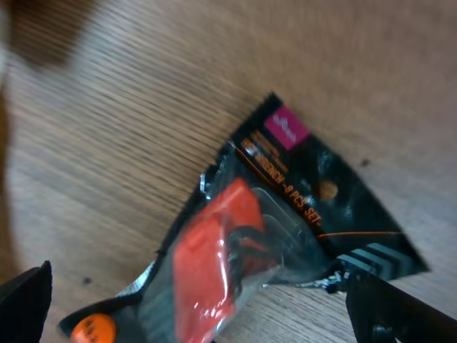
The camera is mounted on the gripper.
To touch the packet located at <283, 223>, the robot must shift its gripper 3.3 cm to the right, 0.3 cm up and 2.9 cm forward.
